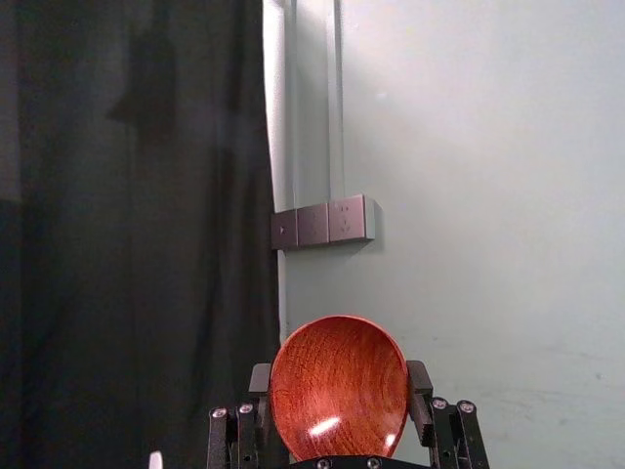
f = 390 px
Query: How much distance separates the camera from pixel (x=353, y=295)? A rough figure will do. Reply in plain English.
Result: Judging by eye, pixel (x=353, y=295) is 816 mm from the camera.
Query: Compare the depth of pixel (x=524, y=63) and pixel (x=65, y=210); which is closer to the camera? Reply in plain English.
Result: Between pixel (x=65, y=210) and pixel (x=524, y=63), the nearer to the camera turns out to be pixel (x=524, y=63).
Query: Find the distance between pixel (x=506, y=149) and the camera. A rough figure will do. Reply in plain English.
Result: In camera coordinates, pixel (x=506, y=149) has a depth of 639 mm.
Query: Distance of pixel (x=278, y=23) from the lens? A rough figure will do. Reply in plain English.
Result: Measured from the camera, pixel (x=278, y=23) is 988 mm away.
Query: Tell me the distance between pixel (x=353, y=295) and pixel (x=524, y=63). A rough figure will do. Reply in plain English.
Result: Going straight from pixel (x=353, y=295) to pixel (x=524, y=63) covers 524 mm.
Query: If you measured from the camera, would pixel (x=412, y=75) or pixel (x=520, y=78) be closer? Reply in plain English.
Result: Of pixel (x=412, y=75) and pixel (x=520, y=78), the shallower in depth is pixel (x=520, y=78).
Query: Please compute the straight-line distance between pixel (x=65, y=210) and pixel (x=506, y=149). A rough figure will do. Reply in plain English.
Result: distance from pixel (x=65, y=210) to pixel (x=506, y=149) is roughly 806 mm
